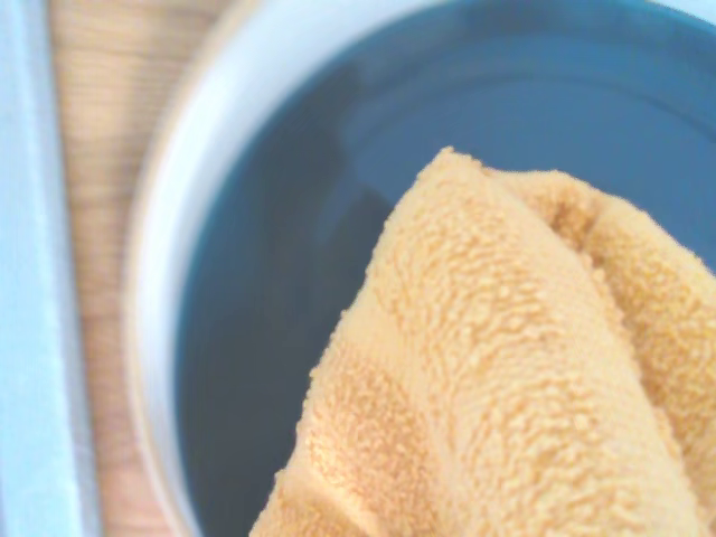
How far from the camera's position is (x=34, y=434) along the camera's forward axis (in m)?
0.19

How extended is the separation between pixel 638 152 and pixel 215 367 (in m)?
0.14

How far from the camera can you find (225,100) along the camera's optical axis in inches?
7.86

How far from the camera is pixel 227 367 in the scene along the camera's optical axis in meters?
0.20

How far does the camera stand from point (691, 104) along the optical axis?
205 mm

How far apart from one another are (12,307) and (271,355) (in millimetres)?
75

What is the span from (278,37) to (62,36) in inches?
2.49

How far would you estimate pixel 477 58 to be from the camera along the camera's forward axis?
0.664ft

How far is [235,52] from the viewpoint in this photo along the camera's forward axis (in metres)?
0.20

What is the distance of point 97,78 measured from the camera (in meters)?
0.20

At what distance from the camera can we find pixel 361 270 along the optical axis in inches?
7.88

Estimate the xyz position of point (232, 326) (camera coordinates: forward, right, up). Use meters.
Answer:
(0.199, -0.040, -0.016)

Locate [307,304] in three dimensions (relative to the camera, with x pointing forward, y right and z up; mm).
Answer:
(200, -18, -10)

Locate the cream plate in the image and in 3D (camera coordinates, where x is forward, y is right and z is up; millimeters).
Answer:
[169, 224], at (199, -58, 14)

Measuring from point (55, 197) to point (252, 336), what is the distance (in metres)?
0.07
